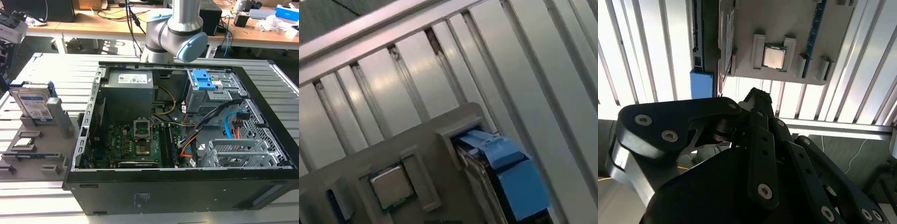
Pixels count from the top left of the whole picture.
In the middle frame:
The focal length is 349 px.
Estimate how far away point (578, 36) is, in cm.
34.3
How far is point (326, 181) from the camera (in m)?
0.319
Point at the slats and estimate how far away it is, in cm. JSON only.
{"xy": [553, 37], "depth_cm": 34.2}
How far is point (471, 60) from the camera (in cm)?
34.0
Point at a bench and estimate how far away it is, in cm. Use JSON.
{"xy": [596, 47], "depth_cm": 34.3}
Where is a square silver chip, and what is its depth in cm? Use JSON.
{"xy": [393, 189], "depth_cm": 31.7}
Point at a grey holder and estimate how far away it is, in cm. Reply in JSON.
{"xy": [421, 138], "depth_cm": 32.7}
